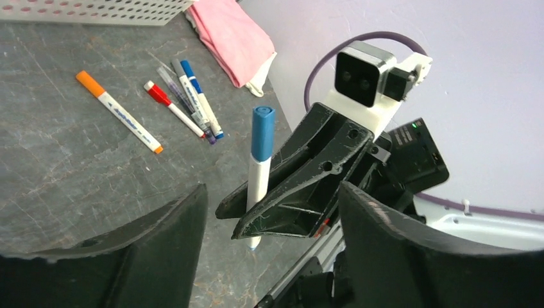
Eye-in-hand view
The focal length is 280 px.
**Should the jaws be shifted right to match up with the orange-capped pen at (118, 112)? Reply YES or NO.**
NO

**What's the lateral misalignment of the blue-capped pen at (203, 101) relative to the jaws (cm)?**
Roughly 11.7 cm to the left for the blue-capped pen at (203, 101).

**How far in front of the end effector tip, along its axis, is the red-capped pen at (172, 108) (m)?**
0.228 m along the approach axis.

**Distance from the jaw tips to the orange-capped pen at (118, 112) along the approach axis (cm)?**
Still 16.6 cm.

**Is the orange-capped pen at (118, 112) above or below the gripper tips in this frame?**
The orange-capped pen at (118, 112) appears above the gripper tips in the frame.

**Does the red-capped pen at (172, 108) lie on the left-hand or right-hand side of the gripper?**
Left!

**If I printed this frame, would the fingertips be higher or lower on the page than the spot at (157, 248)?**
The fingertips are higher in the frame.

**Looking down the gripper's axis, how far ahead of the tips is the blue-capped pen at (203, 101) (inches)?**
11.0 in along the approach axis.

